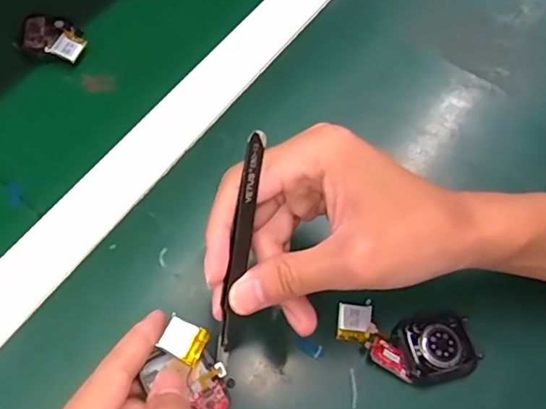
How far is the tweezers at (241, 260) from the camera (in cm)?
25.7
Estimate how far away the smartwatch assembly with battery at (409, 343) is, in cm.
31.8
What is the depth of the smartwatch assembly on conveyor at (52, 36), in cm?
41.2
